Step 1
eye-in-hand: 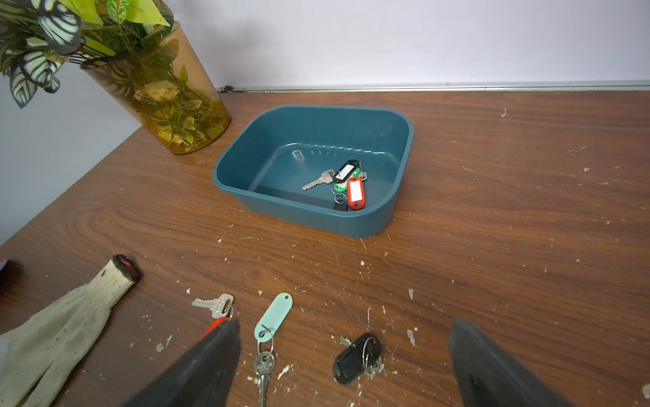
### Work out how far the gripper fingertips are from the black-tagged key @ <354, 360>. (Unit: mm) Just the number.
139

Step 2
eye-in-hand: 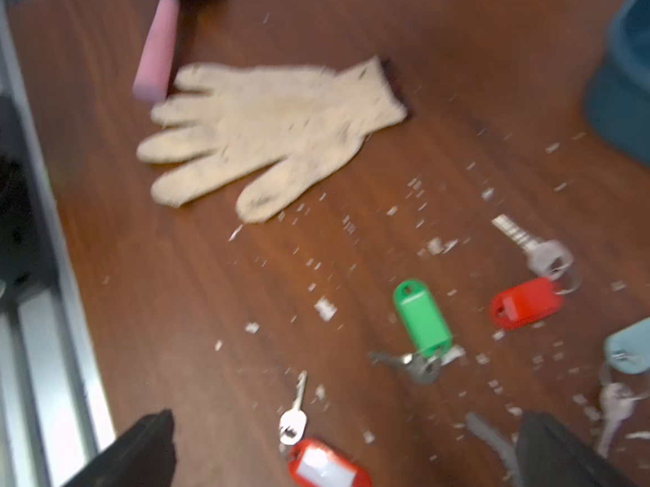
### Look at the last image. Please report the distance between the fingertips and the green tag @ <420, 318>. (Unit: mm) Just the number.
160

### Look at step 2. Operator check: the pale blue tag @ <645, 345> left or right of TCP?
right

